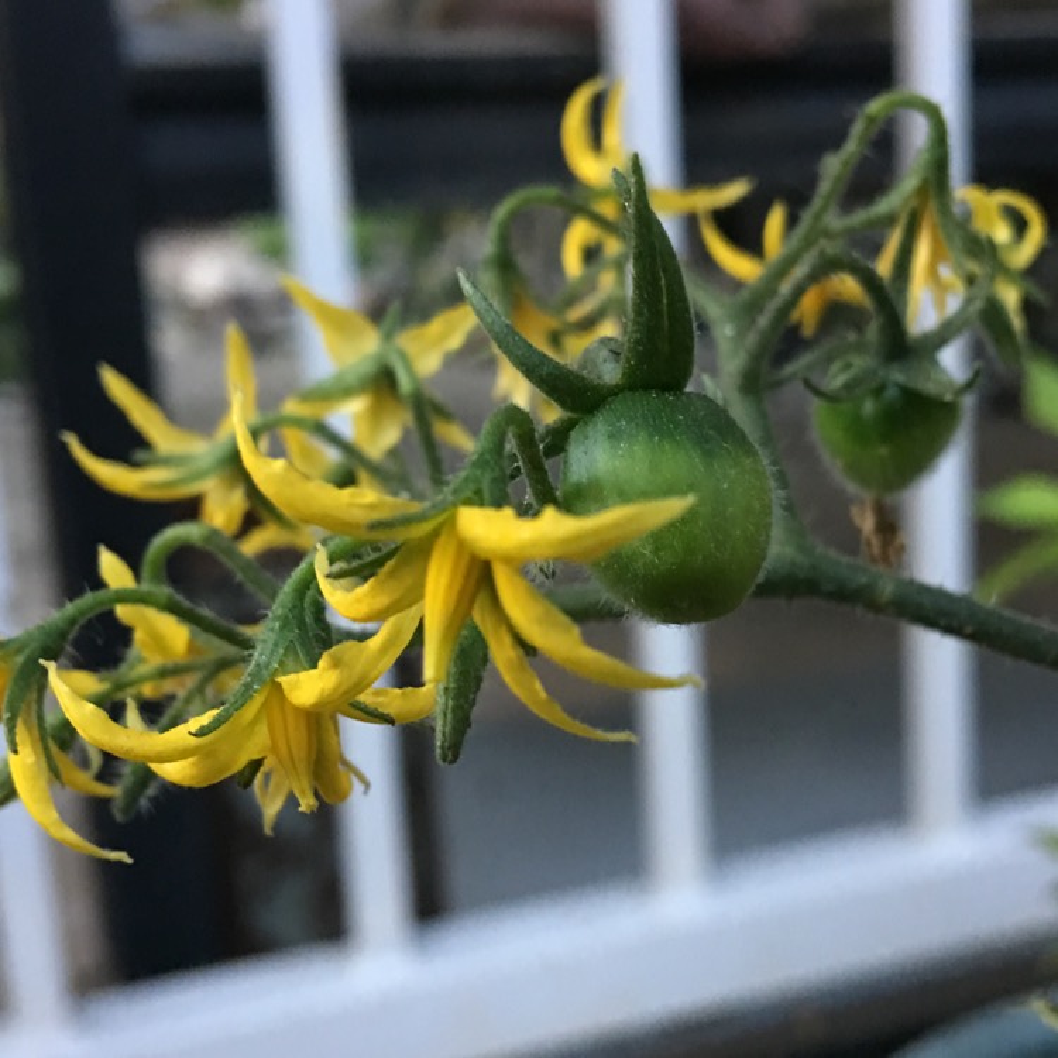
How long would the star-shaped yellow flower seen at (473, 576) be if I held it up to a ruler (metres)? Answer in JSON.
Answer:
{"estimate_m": 0.025}
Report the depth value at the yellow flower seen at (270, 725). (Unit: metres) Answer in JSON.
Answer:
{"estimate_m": 0.111}
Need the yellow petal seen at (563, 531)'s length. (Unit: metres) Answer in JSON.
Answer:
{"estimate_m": 0.011}
